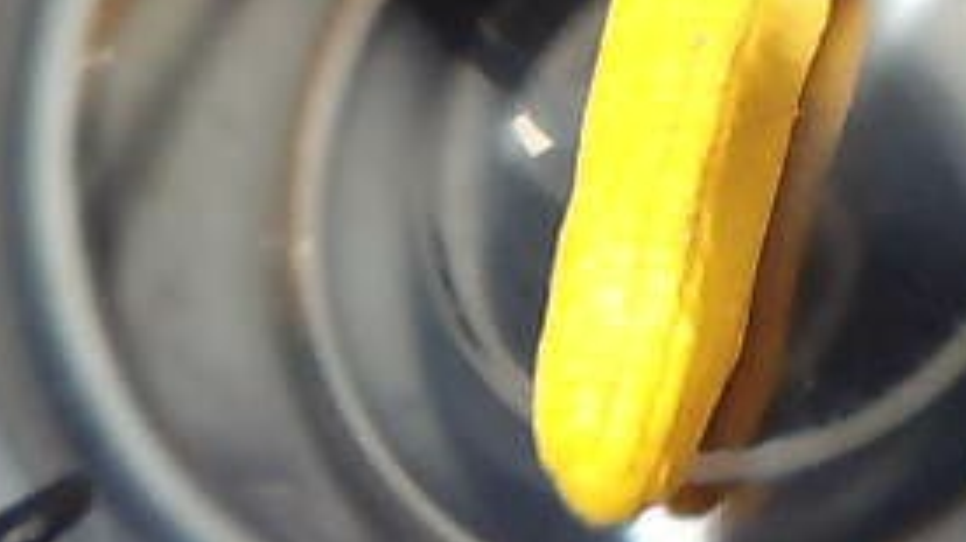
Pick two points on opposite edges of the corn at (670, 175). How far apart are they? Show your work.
Actual size ≈ 3.7 cm
Edges: (579, 153), (772, 201)
Apparent size = sqrt((772 - 579)^2 + (201 - 153)^2) = 199 px
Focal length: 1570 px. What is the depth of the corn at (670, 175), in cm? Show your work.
Distance = focal length * actual size / apparent size = 1570 * 3.7 / 199 = 29.2 cm
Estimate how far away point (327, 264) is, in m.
0.336
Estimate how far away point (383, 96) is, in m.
0.340
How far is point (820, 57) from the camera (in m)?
0.308
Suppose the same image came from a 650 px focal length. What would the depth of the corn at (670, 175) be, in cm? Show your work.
Distance = focal length * actual size / apparent size = 650 * 3.7 / 199 = 12.1 cm
